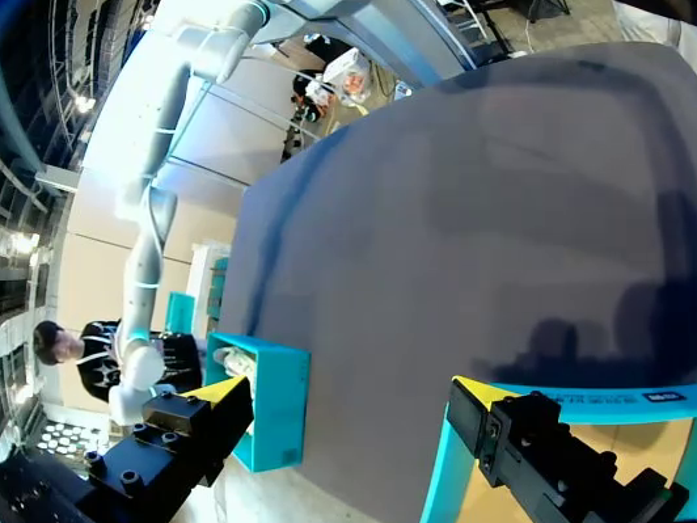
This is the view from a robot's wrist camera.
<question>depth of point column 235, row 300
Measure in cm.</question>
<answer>100.7 cm</answer>
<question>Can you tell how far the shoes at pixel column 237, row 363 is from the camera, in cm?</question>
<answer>66.1 cm</answer>
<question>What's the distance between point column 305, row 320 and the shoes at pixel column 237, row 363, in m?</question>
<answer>0.229 m</answer>
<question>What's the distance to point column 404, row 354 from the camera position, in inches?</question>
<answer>17.9 in</answer>
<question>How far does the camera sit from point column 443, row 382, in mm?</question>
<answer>389 mm</answer>
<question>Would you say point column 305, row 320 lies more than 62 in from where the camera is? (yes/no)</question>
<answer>no</answer>
